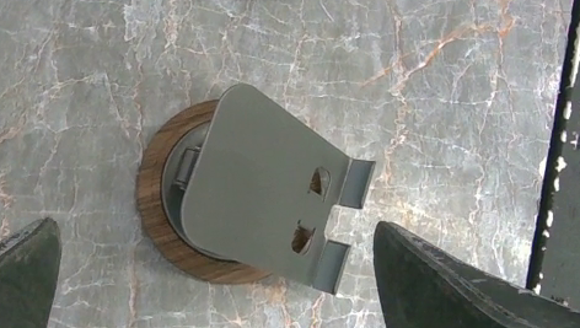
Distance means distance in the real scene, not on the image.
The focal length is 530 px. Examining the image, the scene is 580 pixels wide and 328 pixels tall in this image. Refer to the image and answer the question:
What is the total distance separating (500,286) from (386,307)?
0.043 meters

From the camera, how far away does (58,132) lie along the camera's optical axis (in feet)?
0.831

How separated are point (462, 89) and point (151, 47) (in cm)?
17.7

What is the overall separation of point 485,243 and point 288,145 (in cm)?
13.8

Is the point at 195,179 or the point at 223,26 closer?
the point at 195,179

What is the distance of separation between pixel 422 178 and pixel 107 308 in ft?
0.588

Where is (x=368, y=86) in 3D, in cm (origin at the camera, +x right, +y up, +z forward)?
(4.2, 4.3, 30.3)

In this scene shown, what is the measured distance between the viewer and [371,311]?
0.921ft

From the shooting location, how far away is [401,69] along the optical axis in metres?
0.310

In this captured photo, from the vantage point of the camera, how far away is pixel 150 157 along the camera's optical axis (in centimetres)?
25.9

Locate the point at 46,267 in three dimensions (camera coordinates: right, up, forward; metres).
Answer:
(-0.063, -0.027, 0.130)

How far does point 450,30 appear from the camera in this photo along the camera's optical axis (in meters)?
0.323

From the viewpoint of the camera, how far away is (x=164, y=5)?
27.9 cm

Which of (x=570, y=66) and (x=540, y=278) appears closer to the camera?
(x=540, y=278)

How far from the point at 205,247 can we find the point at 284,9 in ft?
0.505

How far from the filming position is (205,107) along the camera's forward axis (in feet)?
0.885

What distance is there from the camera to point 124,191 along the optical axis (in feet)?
0.845

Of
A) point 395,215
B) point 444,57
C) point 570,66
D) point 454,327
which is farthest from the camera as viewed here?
point 570,66

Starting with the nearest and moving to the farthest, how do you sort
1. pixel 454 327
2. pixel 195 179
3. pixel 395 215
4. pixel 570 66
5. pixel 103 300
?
pixel 454 327 → pixel 195 179 → pixel 103 300 → pixel 395 215 → pixel 570 66

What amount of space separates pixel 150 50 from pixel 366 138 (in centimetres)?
12.5

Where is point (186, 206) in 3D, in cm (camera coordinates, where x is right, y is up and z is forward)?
(-3.9, -1.6, 19.4)

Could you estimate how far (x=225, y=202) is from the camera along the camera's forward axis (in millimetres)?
209
